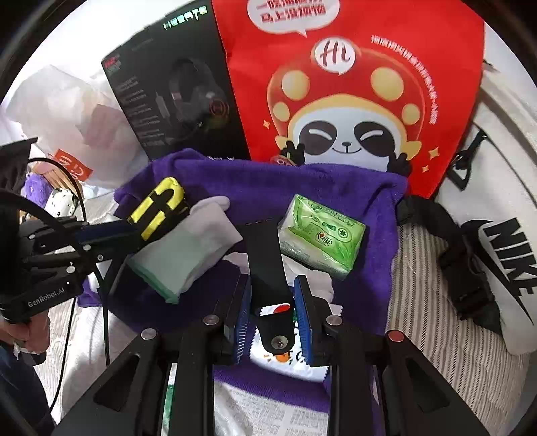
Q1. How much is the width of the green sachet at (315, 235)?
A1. 7.2 cm

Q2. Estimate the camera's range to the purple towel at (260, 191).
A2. 23.6 cm

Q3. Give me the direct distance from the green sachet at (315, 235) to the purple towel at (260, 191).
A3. 9.5 cm

